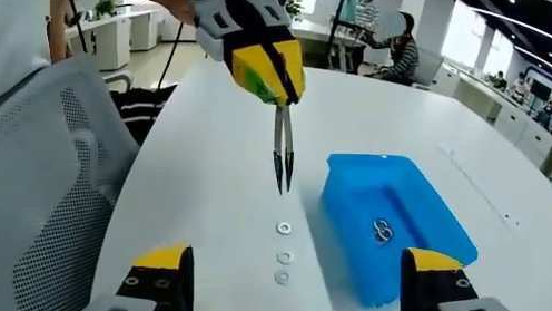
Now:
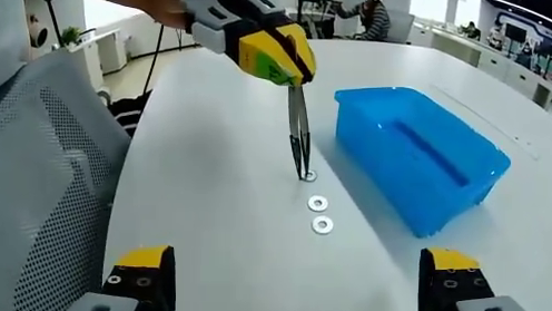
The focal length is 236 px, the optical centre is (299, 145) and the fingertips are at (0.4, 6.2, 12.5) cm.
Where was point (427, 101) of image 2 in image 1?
[417, 174]
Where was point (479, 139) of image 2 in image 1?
[455, 227]
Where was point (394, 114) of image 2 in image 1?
[383, 181]
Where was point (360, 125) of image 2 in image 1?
[344, 192]
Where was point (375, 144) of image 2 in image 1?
[354, 213]
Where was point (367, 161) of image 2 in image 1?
[341, 227]
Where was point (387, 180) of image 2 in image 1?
[353, 251]
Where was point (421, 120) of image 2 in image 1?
[408, 192]
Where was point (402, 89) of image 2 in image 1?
[395, 158]
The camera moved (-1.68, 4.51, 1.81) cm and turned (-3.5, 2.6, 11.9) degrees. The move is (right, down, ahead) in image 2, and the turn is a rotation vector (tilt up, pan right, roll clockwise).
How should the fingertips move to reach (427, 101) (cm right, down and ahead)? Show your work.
Same point in image 1: (417, 174)
Lens distortion: too large to triangulate
Depth by eye ≈ 25.5 cm
Right of the camera ≈ 15.7 cm
Down from the camera ≈ -5.3 cm
From the fingertips = (right, down, depth) − fingertips = (15.7, -5.3, 25.5) − (0.4, 6.2, 12.5) = (15.3, -11.5, 13.0) cm
Between the fingers? no
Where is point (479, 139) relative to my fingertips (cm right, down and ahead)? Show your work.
Same point in image 1: (455, 227)
Lens distortion: too large to triangulate
Depth by eye ≈ 19.1 cm
Right of the camera ≈ 18.5 cm
Down from the camera ≈ -0.6 cm
From the fingertips = (right, down, depth) − fingertips = (18.5, -0.6, 19.1) − (0.4, 6.2, 12.5) = (18.1, -6.8, 6.6) cm
Between the fingers? no
